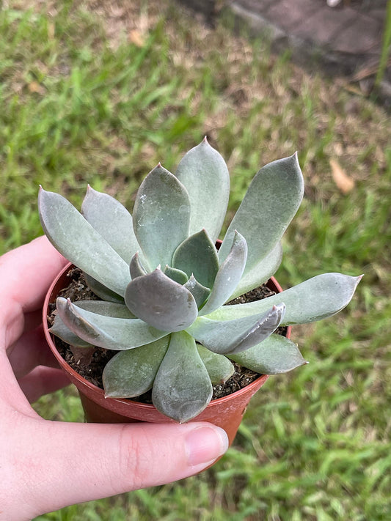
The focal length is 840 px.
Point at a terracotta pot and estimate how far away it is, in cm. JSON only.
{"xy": [148, 412], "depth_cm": 27.0}
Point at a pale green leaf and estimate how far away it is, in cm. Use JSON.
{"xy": [300, 300], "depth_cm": 27.3}
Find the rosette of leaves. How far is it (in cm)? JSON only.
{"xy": [186, 279], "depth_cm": 27.2}
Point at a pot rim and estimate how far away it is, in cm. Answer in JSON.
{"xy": [100, 390], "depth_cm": 27.0}
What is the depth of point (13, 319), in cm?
31.9
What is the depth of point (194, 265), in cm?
27.2
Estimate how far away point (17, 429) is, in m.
0.270
